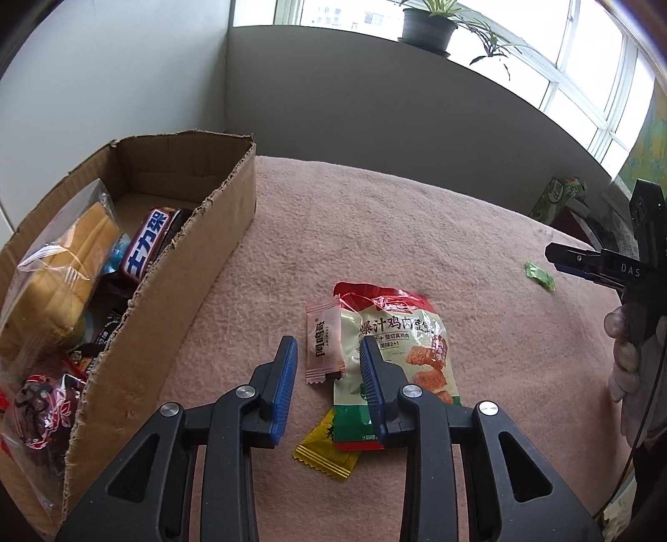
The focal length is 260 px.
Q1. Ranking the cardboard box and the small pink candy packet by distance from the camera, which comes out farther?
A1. The small pink candy packet.

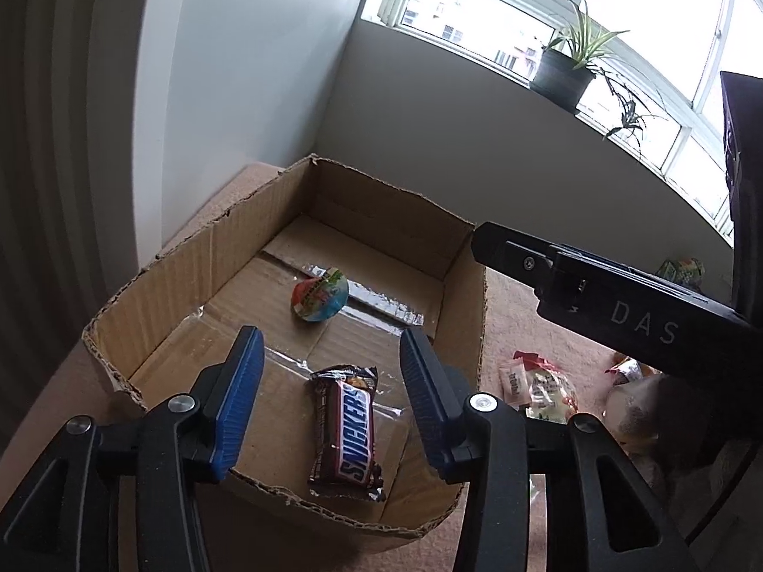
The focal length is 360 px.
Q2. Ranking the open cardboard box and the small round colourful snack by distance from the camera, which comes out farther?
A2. The small round colourful snack.

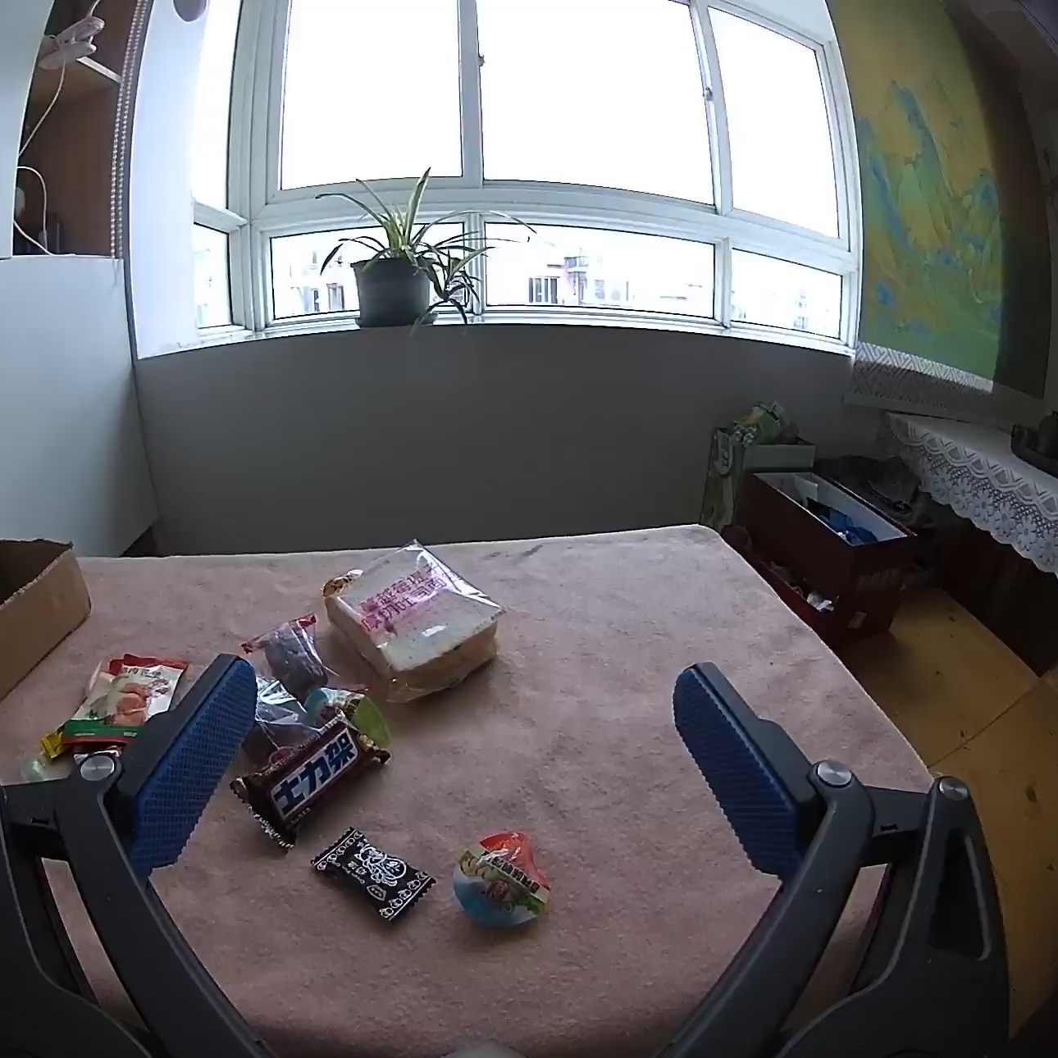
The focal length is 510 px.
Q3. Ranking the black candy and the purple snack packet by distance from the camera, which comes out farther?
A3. The purple snack packet.

